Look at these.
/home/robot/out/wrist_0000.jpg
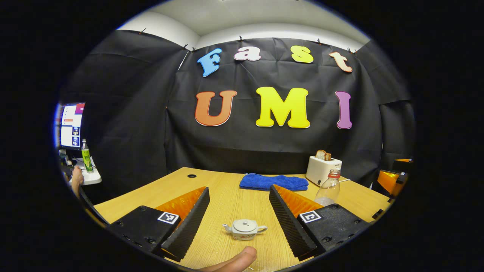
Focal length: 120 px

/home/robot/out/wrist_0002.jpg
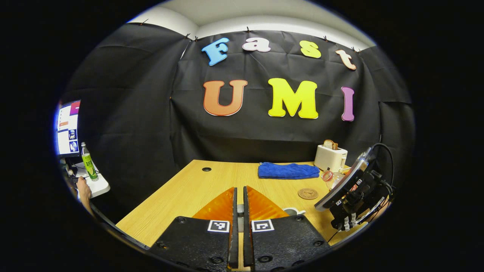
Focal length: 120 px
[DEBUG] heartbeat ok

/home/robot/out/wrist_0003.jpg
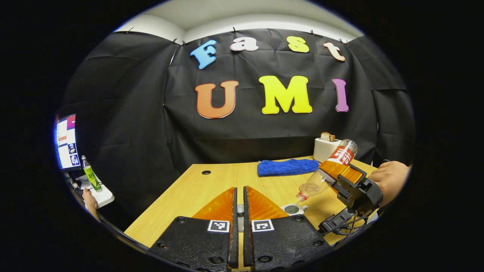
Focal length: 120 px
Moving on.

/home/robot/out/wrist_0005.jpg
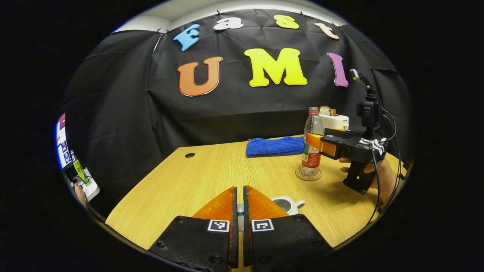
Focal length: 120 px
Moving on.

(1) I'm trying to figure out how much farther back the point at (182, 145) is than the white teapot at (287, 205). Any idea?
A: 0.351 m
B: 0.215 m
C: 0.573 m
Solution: C
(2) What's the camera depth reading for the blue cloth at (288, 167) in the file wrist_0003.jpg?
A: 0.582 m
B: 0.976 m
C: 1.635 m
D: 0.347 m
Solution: A
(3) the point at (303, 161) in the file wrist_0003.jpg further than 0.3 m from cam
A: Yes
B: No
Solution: A
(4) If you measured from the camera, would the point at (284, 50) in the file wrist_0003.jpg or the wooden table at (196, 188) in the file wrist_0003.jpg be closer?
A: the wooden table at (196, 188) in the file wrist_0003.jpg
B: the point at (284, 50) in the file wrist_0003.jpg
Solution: A
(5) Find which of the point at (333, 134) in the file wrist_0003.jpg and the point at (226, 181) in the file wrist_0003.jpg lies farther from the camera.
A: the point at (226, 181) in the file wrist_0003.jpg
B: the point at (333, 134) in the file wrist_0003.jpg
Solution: B
